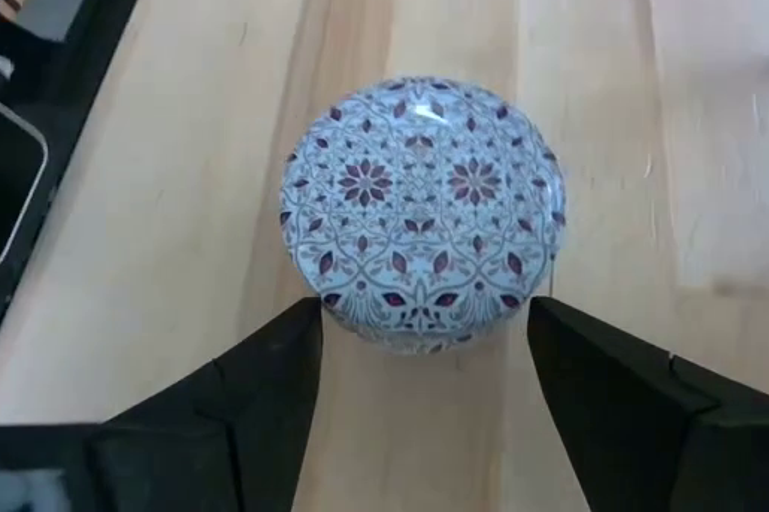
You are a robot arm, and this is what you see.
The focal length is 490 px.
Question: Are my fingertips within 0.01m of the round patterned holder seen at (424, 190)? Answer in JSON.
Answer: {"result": false}

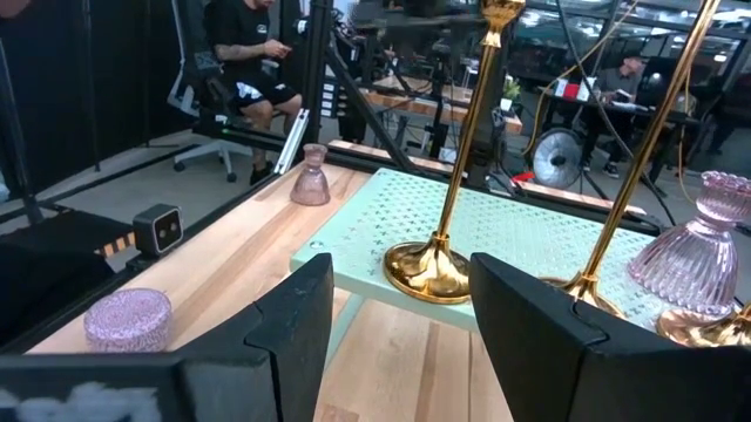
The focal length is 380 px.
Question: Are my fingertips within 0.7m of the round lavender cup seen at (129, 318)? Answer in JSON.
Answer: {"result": true}

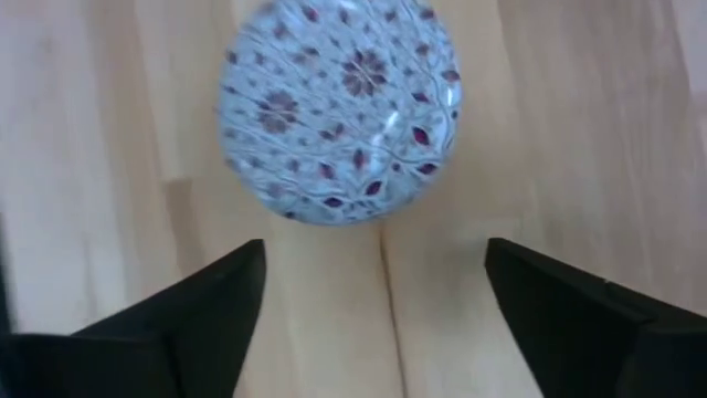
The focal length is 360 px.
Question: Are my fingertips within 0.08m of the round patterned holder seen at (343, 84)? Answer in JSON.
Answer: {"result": true}

